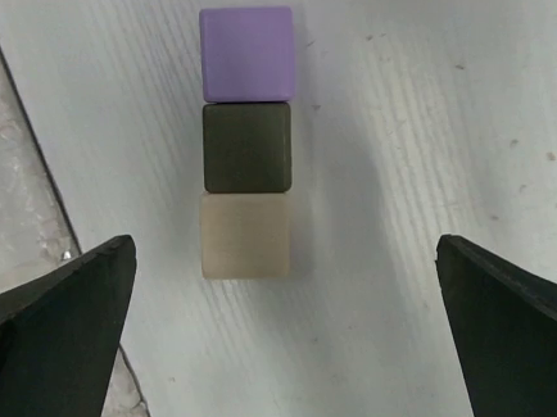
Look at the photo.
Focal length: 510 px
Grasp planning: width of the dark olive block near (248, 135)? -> Approx. 28 mm.
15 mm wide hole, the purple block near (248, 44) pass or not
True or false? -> False.
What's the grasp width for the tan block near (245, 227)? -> Approx. 29 mm.
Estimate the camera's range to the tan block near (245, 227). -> Approx. 168 mm.
